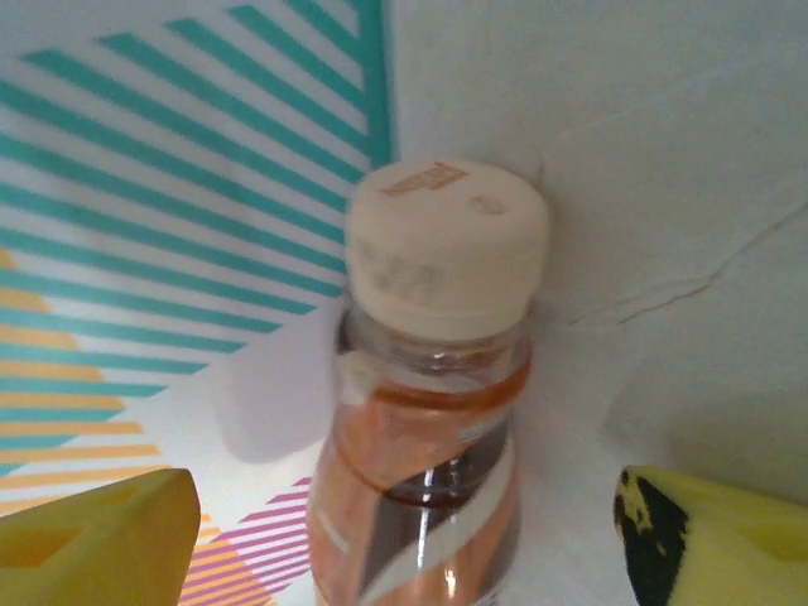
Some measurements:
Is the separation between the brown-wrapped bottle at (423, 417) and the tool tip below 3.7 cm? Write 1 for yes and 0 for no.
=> 1
